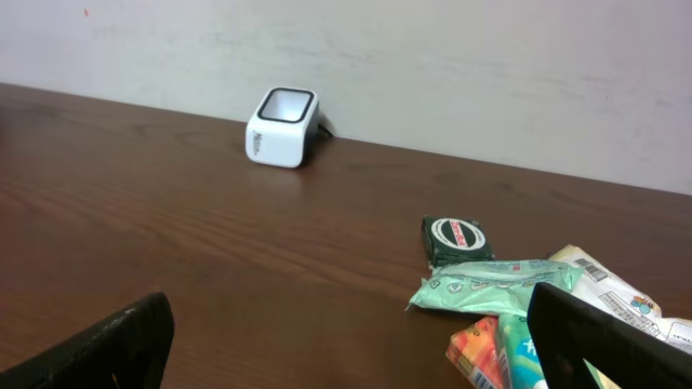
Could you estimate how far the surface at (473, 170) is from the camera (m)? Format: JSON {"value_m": 0.555}
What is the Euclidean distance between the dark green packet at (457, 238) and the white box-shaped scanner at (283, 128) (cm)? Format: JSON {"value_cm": 27.6}
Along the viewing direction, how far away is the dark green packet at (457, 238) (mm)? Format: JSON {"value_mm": 360}
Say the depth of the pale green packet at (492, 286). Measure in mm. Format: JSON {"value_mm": 275}
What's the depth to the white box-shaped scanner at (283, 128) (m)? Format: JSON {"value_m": 0.491}
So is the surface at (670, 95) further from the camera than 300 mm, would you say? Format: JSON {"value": true}
